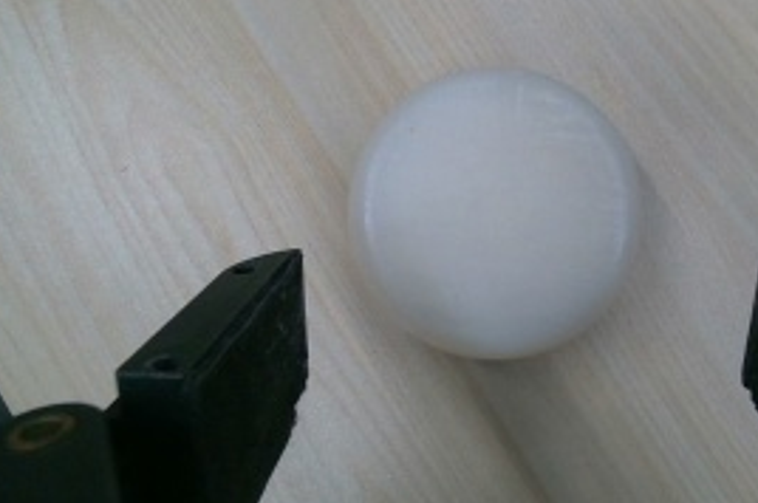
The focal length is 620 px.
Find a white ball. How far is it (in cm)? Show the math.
Pixel: (499, 196)
Edge pixels: (352, 214), (637, 214)
Span in the image = 637 - 352 = 285 px
Actual span ≈ 6.2 cm
Depth = focal length * actual span / span in the image = 620 * 6.2 / 285 = 13.5 cm
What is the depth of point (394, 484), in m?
0.160
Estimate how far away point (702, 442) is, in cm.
16.3
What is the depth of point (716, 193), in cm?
16.8
